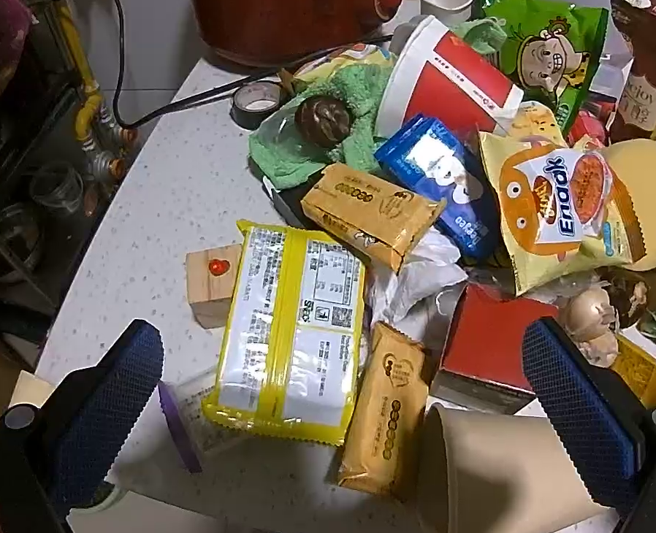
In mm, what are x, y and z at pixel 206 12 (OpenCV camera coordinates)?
(-118, -236, 364)

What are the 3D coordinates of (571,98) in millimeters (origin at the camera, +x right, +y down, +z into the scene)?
(184, -121, 284)

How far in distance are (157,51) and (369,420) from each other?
2.174 feet

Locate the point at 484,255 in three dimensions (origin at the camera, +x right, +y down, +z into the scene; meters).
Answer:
(0.088, -0.004, 0.242)

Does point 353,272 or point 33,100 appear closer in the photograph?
point 353,272

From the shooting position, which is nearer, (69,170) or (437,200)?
(437,200)

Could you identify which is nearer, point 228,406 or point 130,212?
point 228,406

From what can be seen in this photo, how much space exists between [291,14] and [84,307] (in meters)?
0.289

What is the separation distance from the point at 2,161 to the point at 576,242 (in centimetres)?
74.5

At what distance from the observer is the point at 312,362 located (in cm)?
22.0

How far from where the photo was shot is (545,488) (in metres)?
0.150

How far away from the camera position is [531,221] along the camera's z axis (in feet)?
0.694

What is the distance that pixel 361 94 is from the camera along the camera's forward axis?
0.285 m

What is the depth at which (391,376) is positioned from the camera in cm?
21.8

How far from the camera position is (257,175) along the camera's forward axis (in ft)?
1.107

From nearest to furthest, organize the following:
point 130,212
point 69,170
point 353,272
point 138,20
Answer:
point 353,272
point 130,212
point 138,20
point 69,170

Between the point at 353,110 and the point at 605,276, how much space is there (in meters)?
0.199

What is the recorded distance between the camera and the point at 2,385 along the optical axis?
82.5cm

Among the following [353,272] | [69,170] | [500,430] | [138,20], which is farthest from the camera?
[69,170]

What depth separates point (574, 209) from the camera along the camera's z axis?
0.213m

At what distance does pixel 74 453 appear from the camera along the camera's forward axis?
0.069 metres

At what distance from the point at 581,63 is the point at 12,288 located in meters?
0.990

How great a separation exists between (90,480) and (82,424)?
0.012 meters
